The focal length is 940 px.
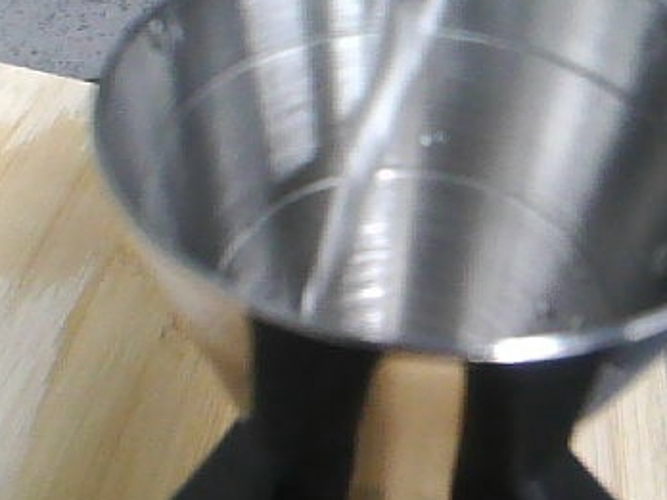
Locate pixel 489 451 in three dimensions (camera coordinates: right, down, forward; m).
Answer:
(0.011, 0.014, 0.067)

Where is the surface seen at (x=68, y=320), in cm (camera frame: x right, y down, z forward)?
(-6.9, 1.8, 25.5)

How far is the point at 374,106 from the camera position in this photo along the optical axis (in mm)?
99

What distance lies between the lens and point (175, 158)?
0.08 meters

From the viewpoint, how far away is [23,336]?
250 mm

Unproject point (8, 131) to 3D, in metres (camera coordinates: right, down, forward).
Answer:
(-0.101, -0.037, 0.301)

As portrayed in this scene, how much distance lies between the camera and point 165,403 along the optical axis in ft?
0.79

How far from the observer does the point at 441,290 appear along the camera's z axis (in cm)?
11.5

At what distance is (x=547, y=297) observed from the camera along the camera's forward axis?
4.15 inches

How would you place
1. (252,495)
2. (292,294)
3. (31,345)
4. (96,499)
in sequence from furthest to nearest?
1. (31,345)
2. (96,499)
3. (292,294)
4. (252,495)

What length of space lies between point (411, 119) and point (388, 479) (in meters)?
0.04

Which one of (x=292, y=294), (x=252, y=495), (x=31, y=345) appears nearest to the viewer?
(x=252, y=495)

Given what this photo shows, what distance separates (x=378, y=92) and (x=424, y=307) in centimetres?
3.1

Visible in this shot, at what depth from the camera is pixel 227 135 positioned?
0.09 metres

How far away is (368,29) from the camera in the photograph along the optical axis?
0.09m

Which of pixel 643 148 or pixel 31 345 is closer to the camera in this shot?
pixel 643 148

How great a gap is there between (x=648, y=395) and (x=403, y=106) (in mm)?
195

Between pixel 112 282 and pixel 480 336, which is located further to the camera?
pixel 112 282

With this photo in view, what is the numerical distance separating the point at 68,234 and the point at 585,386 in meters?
0.23

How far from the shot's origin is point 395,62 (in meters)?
0.10

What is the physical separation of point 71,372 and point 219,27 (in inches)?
6.91

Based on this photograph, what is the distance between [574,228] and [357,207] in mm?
24

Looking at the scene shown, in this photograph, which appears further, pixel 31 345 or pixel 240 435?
pixel 31 345
